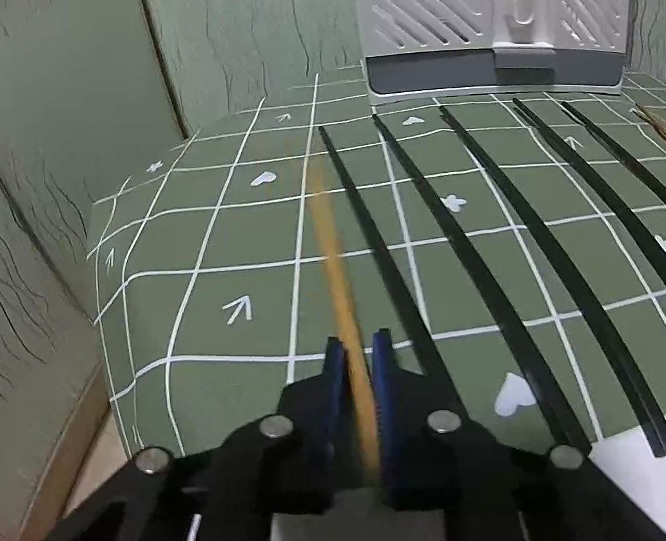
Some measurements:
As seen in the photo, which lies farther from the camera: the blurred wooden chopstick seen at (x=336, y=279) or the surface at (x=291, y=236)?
The surface at (x=291, y=236) is the more distant one.
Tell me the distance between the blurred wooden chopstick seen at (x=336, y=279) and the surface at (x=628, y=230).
About 139 millimetres, straight-line.
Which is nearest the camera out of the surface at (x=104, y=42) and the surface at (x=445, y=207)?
The surface at (x=445, y=207) sits closer.
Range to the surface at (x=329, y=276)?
Maybe 161 millimetres.
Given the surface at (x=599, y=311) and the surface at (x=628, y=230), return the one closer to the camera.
The surface at (x=599, y=311) is closest.
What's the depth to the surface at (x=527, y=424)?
I'd say 103 millimetres.
